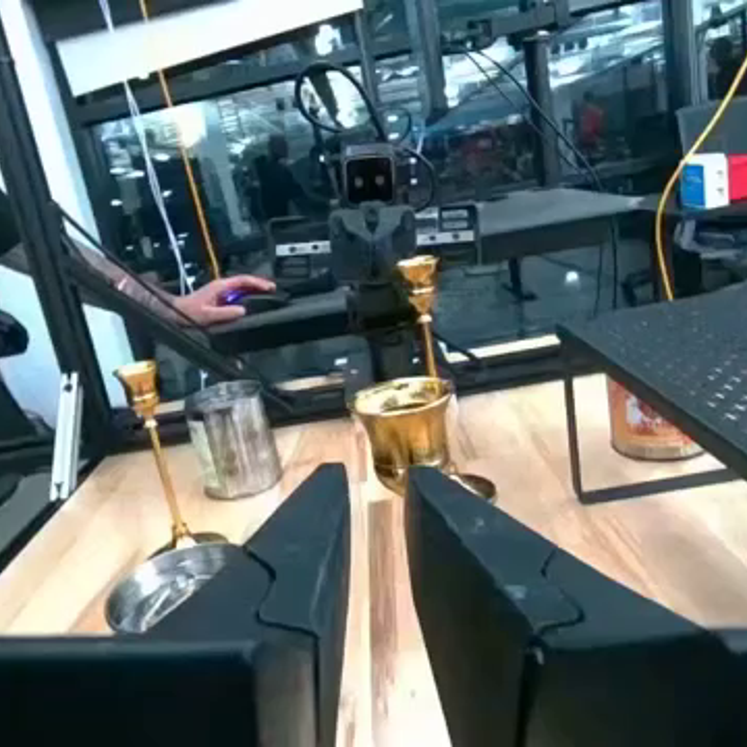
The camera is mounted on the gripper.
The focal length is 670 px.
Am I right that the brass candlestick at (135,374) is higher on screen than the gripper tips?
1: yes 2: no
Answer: 1
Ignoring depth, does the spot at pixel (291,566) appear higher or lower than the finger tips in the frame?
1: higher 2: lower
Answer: 2
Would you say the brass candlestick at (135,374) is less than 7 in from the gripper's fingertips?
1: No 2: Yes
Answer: 1
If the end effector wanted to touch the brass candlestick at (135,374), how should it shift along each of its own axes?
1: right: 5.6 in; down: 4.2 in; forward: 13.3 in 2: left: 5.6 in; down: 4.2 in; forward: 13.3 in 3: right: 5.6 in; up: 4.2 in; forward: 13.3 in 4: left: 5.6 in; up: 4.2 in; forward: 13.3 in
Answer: 2
